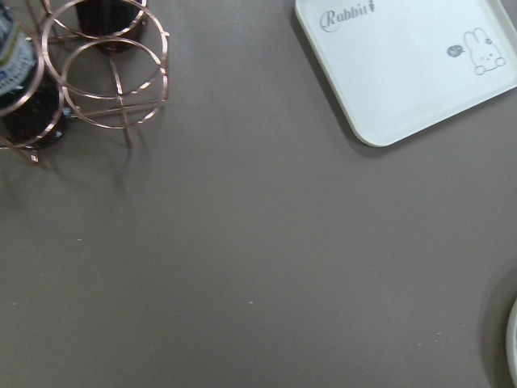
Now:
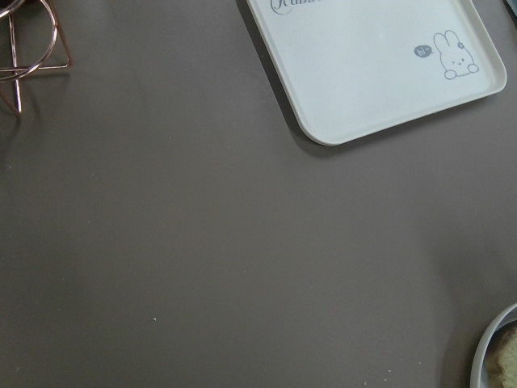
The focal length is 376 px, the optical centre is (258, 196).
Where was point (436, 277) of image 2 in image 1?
[475, 253]
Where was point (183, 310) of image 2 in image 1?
[274, 293]
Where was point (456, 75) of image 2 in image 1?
[486, 70]
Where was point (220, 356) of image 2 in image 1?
[305, 328]
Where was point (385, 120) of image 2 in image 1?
[425, 118]
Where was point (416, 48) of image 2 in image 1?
[449, 49]
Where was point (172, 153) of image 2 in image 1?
[252, 166]
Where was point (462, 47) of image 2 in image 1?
[490, 42]
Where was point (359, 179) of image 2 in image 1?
[405, 173]
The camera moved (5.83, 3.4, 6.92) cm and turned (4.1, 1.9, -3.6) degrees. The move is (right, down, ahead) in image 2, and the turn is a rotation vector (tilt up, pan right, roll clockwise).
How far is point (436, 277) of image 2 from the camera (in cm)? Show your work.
Same point in image 1: (475, 253)
Lens distortion: small
With the camera's turn undone = (475, 253) rotated by (-4.1, -1.9, 3.6) degrees = (457, 293)
Shift in x = 457 - 436 = 21 px
Pixels from centre = 457 - 258 = 199 px
Depth = (focal length · move right - pixels from centre · move ahead) / shift = (376 · 5.83 - 199 · 6.92) / 21 = (2192.08 - 1377.08) / 21 = 815 / 21 = 38.8 cm
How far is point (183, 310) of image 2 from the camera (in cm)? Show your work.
Same point in image 1: (274, 293)
Lens distortion: small
With the camera's turn undone = (274, 293) rotated by (-4.1, -1.9, 3.6) degrees = (255, 323)
Shift in x = 255 - 183 = 72 px
Pixels from centre = 255 - 258 = -3 px
Depth = (focal length · move right - pixels from centre · move ahead) / shift = (376 · 5.83 - (-3) · 6.92) / 72 = (2192.08 - (-20.76)) / 72 = 2212.84 / 72 = 30.7 cm
